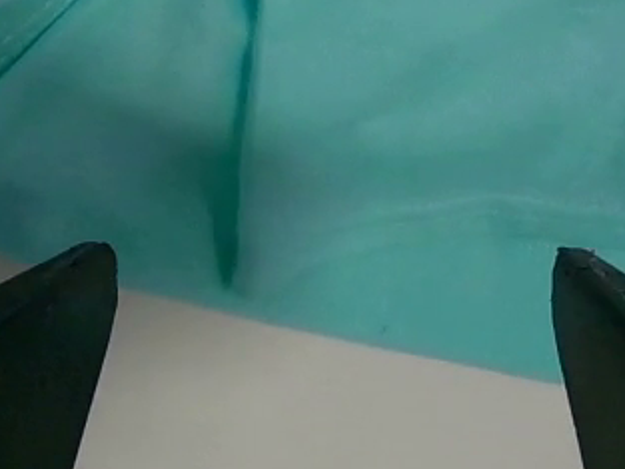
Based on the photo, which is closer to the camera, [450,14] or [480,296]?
[450,14]

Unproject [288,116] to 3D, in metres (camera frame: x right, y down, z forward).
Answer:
(-0.006, -0.032, 0.210)

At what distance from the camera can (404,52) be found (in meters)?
0.214

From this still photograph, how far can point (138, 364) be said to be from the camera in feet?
0.763

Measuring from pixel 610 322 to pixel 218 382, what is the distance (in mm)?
156

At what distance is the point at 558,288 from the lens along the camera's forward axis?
0.145 meters

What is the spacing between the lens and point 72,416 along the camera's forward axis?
5.29 inches

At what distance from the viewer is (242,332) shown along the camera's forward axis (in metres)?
0.243

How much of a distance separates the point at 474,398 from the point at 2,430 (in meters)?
0.226

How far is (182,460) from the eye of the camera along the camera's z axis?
0.260m

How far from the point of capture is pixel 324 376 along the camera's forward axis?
0.874 feet

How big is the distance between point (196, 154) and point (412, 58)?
6.6cm

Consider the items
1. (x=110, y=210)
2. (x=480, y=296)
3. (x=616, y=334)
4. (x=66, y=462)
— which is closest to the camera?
(x=616, y=334)

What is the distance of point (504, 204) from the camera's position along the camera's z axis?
10.22 inches

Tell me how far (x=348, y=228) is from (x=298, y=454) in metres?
0.091

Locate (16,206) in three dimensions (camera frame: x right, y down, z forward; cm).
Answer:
(-7.0, -0.7, 19.1)

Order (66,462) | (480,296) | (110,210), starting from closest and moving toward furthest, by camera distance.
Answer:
(66,462)
(110,210)
(480,296)

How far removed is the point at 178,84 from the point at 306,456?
14.9 centimetres

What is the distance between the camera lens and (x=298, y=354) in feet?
0.840

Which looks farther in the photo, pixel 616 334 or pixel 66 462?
pixel 66 462

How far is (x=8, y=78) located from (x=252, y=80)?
2.27 inches

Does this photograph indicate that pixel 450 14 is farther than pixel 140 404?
No

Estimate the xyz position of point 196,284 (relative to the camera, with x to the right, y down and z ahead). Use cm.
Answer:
(-3.3, 1.4, 22.6)
